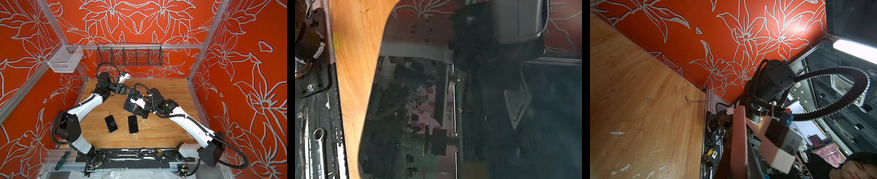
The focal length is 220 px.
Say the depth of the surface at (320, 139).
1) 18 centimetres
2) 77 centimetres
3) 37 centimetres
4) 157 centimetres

3

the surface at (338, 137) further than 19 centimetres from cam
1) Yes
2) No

1

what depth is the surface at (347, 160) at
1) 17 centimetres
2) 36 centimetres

2

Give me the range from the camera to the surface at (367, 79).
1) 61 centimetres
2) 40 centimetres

2

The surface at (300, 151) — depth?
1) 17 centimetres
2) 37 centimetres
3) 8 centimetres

2

